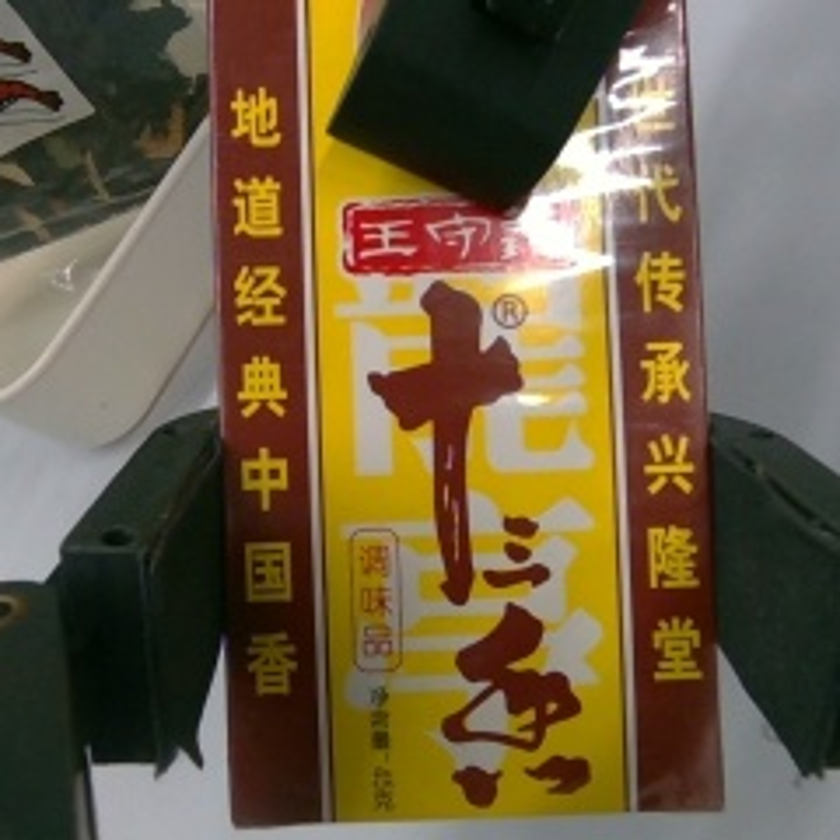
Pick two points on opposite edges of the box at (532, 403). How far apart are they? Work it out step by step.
Real span ≈ 5.2 cm
Edges: (224, 414), (704, 397)
Span in the image = √((704 - 224)² + (414 - 397)²) = 480 px
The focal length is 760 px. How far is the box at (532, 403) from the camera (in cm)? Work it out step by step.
Depth = focal length · real span / span in the image = 760 · 5.2 / 480 = 8.2 cm
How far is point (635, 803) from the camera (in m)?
0.081
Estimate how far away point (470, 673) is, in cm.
8.2
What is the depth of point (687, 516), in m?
0.082
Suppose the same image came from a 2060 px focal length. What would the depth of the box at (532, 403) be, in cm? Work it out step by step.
Depth = focal length · real span / span in the image = 2060 · 5.2 / 480 = 22.3 cm
